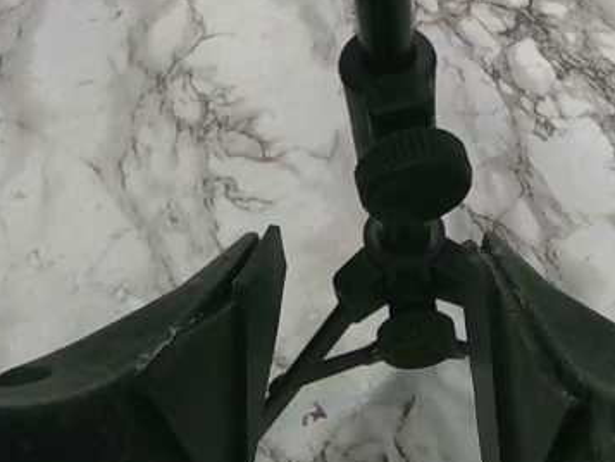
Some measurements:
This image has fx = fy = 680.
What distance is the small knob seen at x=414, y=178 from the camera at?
About 12.4 centimetres.
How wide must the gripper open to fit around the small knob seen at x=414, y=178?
It's about 2.1 centimetres across.
